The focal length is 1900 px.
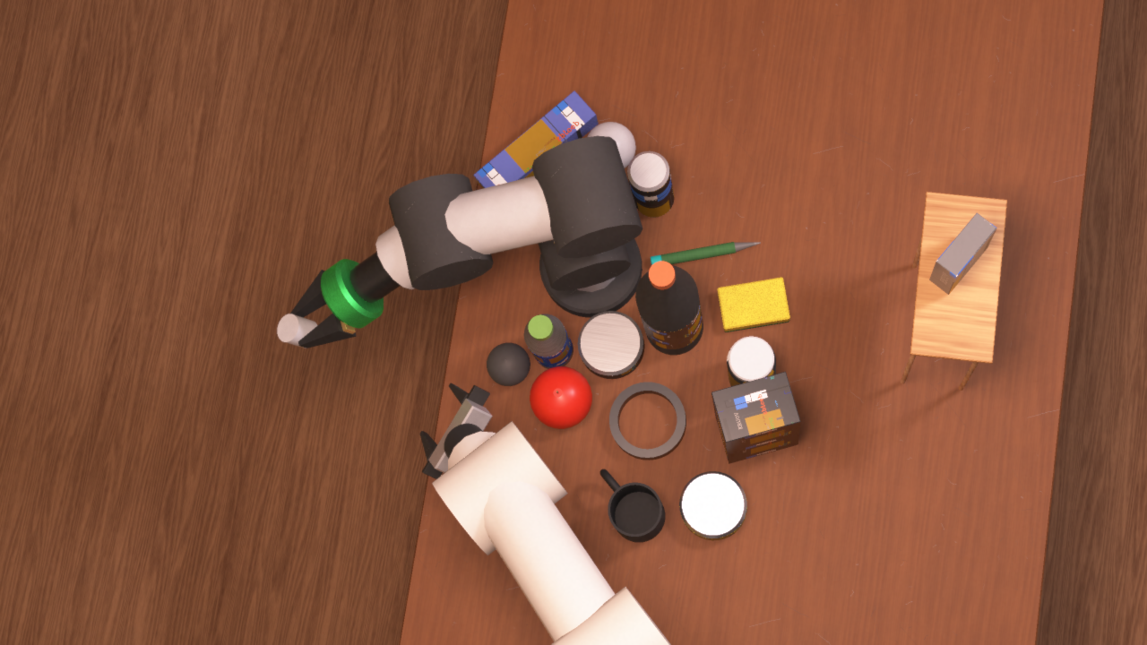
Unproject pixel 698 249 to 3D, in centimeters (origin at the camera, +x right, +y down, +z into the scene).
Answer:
(16.3, -9.5, 248.3)

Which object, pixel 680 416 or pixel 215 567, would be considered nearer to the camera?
pixel 680 416

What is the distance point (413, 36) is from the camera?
10.862ft

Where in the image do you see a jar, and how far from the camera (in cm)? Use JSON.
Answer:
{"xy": [750, 360], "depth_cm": 233.7}

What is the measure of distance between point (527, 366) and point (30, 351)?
1.193 meters

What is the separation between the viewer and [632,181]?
238.8 cm

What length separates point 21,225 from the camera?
3.311 metres

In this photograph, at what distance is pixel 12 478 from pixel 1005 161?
175.0 centimetres

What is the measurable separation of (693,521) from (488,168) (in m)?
0.536

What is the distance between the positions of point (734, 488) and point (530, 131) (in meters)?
0.542

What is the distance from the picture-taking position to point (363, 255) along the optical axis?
3.238 m

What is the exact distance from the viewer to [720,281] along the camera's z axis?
2485 mm

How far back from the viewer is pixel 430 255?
2229mm

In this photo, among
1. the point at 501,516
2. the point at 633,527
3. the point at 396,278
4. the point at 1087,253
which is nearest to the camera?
the point at 501,516

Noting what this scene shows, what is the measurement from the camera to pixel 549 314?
2.390 metres

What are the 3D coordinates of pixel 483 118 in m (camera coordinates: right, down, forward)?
(-0.155, -0.350, 3.267)

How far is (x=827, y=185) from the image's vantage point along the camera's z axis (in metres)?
2.497

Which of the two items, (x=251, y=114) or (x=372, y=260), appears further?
(x=251, y=114)
